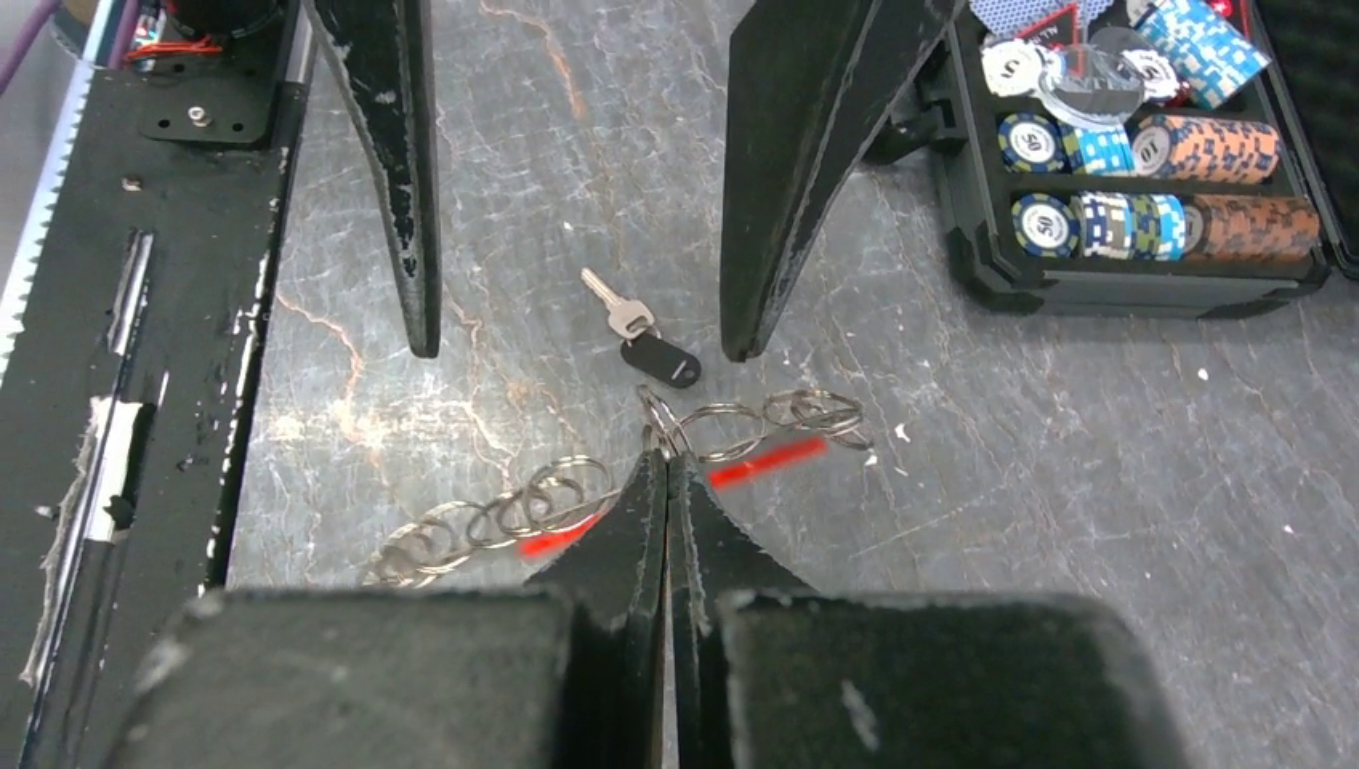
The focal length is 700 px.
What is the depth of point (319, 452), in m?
0.356
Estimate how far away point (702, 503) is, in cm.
11.0
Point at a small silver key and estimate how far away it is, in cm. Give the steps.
Pixel: (630, 316)
Edges: (582, 280), (646, 331)
Size in pixels = √((646 − 582)² + (331 − 280)²) = 82 px
Physical size ≈ 4.8 cm
Depth = focal length × physical size / size in pixels = 700 × 4.8 / 82 = 41.0 cm
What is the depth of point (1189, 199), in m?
0.385
